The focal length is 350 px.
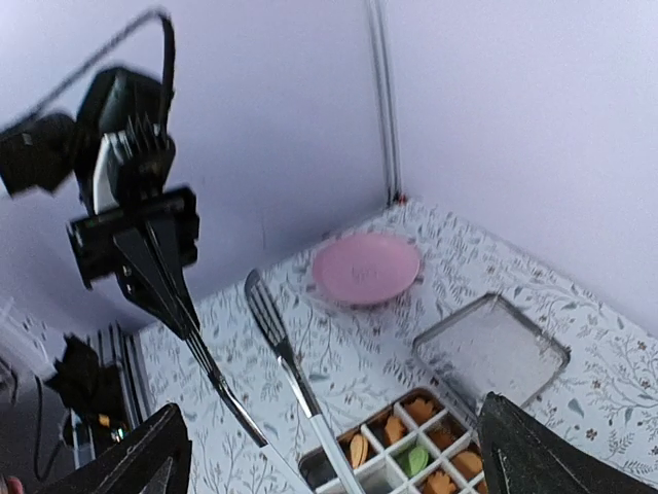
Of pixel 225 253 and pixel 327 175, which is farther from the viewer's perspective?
pixel 327 175

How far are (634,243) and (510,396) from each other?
31.2 centimetres

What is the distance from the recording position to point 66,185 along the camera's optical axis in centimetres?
48.3

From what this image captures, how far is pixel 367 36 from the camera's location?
0.662 m

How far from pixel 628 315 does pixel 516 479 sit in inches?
23.42

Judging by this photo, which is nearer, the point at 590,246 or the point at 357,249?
the point at 590,246

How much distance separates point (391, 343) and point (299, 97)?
485 mm

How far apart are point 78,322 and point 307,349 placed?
0.492 meters

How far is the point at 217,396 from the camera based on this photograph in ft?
1.549

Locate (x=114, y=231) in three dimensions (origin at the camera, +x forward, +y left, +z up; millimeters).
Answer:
(206, 145, 9)

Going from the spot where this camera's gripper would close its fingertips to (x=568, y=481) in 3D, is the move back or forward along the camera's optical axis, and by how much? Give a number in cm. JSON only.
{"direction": "back", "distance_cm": 4.3}

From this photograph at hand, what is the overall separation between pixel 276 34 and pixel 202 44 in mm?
141

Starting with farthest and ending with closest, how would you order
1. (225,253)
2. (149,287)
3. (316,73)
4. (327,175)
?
(327,175) > (225,253) > (316,73) > (149,287)

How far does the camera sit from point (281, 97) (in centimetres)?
62.8

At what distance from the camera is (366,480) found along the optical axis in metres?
0.324

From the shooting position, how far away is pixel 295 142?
2.261 feet

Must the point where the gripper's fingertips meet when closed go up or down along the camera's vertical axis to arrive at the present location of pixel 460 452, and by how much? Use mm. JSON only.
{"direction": "down", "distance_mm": 181}

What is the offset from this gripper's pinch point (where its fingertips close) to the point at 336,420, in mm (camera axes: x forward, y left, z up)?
(327, -7, -177)

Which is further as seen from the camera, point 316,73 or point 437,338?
point 316,73

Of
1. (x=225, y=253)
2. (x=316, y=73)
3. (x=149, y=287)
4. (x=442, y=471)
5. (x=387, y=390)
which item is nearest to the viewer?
(x=149, y=287)

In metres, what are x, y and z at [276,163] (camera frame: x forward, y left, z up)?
(0.686, 0.109, 0.164)

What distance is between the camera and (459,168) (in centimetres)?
68.7

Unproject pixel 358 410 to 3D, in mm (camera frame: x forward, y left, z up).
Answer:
(429, -37, -218)

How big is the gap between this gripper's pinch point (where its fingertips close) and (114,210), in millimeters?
212

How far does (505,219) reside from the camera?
63.3 cm

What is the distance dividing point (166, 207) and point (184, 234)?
0.119 ft

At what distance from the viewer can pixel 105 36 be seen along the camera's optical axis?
406 mm
